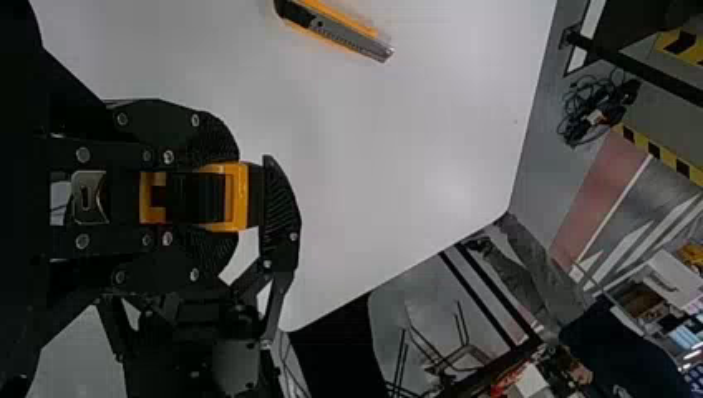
How far is the spot at (675, 279) from where the picture was taken, in mm?
=> 5490 mm
In this image, is the spot at (378, 277) over 1900 mm away from the camera?
=> no
Need the camera-distance difference: the spot at (387, 60) minus the spot at (0, 251). Give it in mm.
=> 340 mm
